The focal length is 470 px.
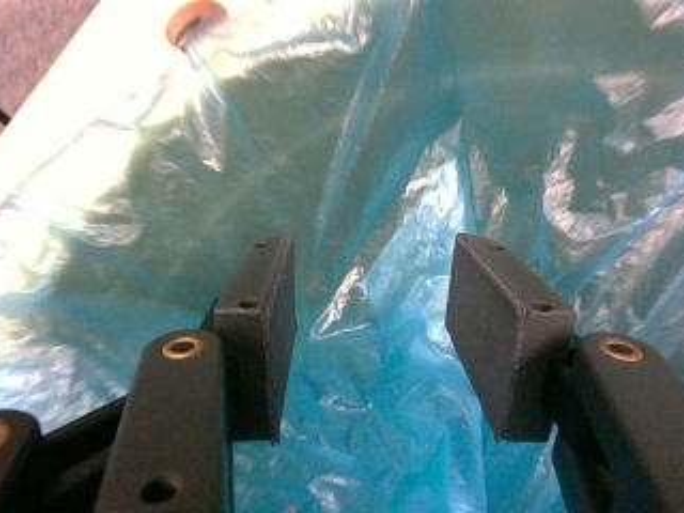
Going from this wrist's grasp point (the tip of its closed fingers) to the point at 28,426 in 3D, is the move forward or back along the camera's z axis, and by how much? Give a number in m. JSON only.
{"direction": "back", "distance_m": 0.058}

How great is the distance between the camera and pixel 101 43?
1.135 feet

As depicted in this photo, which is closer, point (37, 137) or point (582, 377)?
point (582, 377)

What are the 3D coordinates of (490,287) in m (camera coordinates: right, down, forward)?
(0.028, 0.006, 0.088)

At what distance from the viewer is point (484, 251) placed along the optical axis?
97 mm

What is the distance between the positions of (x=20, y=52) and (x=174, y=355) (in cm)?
141.4

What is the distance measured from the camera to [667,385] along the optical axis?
0.063 meters

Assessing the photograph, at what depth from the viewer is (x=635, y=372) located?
0.214 ft

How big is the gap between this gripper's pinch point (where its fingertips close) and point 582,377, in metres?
0.055

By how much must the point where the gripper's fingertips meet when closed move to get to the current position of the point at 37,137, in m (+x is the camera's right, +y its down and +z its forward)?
(-0.228, -0.094, 0.216)

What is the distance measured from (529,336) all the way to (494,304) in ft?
0.037

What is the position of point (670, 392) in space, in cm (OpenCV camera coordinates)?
(4.3, 1.8, 6.1)

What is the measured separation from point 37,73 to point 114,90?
3.339 ft

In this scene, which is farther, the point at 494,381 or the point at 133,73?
the point at 133,73

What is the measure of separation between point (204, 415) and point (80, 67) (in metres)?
0.374

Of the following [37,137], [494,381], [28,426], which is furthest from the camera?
[37,137]

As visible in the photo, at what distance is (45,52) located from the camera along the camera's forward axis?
112.1cm

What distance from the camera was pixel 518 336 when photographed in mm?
76

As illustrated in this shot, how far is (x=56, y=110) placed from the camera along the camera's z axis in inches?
13.15

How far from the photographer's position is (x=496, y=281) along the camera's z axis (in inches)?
3.39

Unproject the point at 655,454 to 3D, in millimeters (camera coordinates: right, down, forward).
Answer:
(34, 22, 51)

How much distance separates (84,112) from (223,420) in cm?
34.7

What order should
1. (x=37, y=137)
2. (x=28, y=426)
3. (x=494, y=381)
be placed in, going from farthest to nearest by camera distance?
(x=37, y=137) > (x=494, y=381) > (x=28, y=426)

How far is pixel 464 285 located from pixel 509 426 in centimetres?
3.1

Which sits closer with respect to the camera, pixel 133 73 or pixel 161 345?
pixel 161 345

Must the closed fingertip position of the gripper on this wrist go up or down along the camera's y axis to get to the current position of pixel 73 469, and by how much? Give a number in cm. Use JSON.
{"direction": "down", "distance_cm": 2.1}

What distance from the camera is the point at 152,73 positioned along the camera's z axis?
13.12 inches
